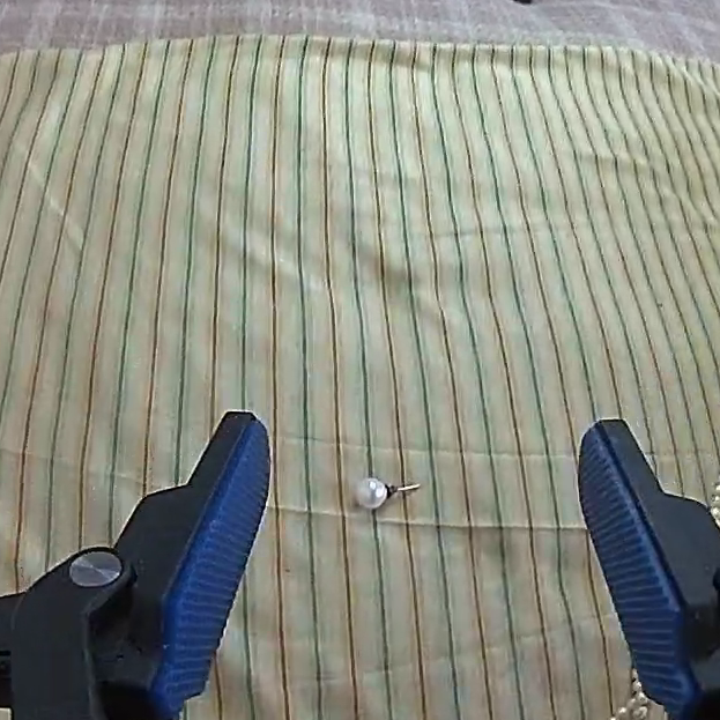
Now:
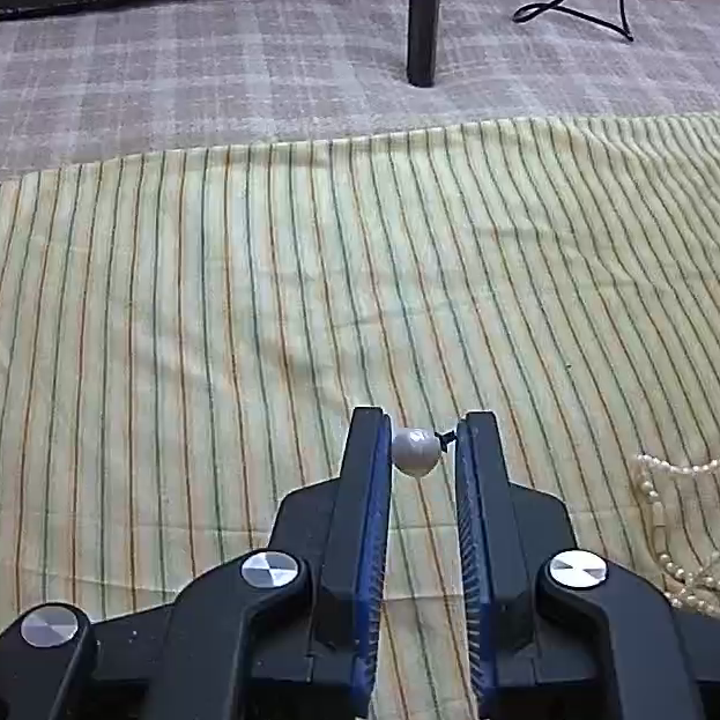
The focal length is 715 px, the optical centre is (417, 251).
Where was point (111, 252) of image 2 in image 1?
[200, 134]
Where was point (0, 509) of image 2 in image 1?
[66, 401]
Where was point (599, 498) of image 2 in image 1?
[683, 443]
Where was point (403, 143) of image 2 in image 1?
[507, 57]
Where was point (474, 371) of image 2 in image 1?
[570, 296]
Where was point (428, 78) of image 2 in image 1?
out of view
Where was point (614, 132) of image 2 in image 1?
[709, 76]
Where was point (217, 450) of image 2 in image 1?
[308, 353]
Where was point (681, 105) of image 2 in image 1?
out of view
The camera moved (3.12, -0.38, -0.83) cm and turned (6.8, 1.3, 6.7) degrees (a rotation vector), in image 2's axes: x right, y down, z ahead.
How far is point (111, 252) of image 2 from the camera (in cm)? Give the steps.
Match in image 1: (200, 134)
Lens distortion: too large to triangulate
Depth by eye ≈ 26.0 cm
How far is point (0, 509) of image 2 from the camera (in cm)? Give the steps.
Match in image 1: (66, 401)
Lens distortion: too large to triangulate
Depth by eye ≈ 18.4 cm
